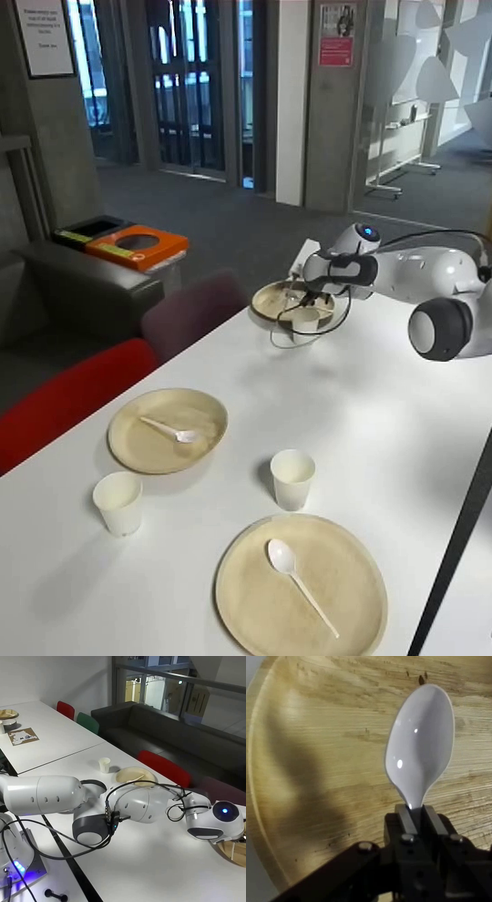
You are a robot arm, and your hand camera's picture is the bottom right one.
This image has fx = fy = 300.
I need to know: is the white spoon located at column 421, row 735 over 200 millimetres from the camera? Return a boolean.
false

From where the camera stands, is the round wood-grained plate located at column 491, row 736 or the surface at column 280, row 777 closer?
the surface at column 280, row 777

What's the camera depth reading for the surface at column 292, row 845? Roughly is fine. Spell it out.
one hundred sixty-seven millimetres

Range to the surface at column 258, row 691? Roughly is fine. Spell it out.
one hundred sixty millimetres

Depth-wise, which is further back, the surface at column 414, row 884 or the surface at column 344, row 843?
the surface at column 344, row 843

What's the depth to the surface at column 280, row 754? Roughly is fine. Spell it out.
one hundred seventy-eight millimetres

